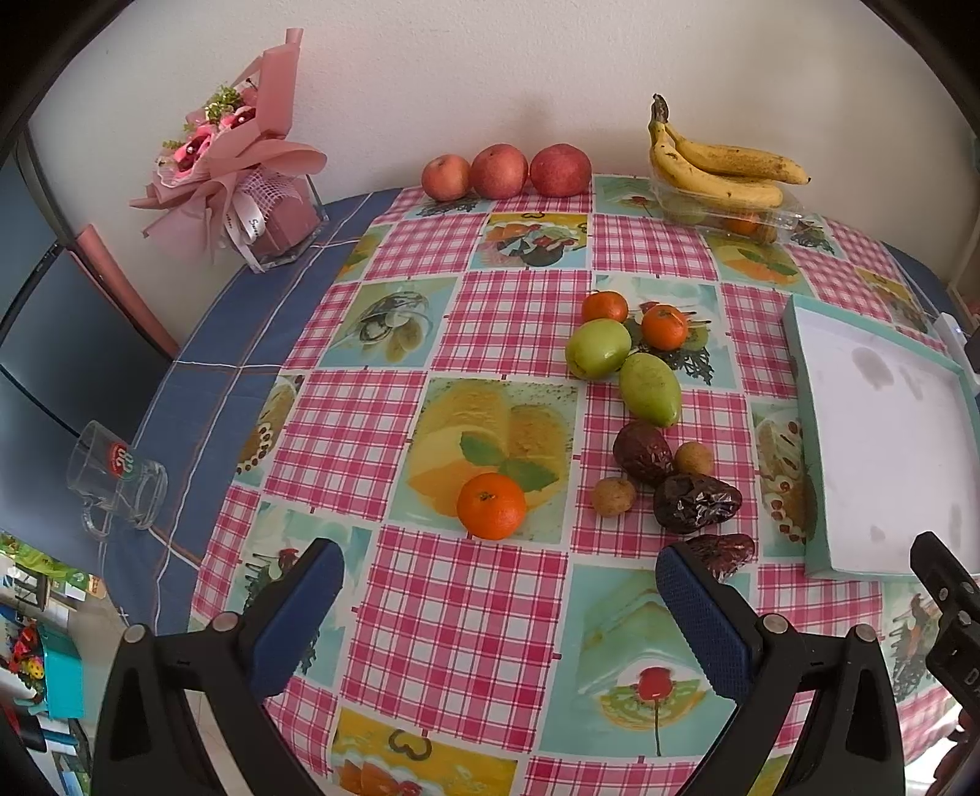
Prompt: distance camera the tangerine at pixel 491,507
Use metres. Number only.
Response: 0.202

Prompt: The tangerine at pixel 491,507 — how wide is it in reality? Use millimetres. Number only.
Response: 39

